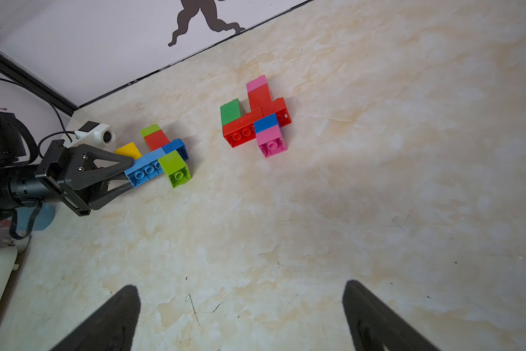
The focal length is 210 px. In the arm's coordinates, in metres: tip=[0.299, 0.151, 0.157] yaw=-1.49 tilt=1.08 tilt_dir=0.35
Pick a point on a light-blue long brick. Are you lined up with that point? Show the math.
Light-blue long brick: pixel (145, 170)
Where the gripper would land if lowered vertically: (309, 306)
Offset right in the picture ~ -0.213 m
Offset up in the picture ~ 0.172 m
Picture right, in the arm's axes = (cos(yaw), sin(yaw)) = (cos(-1.49), sin(-1.49)) = (0.081, -0.997)
Picture up, in the arm's axes = (-sin(yaw), cos(yaw)) = (0.997, 0.081)
Move = offset right * picture right + offset up * picture up = -0.213 * (0.081, -0.997) + 0.172 * (0.997, 0.081) = (0.154, 0.226) m
Target = tip + move = (0.299, 0.151) + (0.154, 0.226) = (0.453, 0.377) m
Length of the move = sqrt(0.154**2 + 0.226**2) = 0.273 m
Lined up (within 0.02 m)? 0.273 >= 0.02, so no
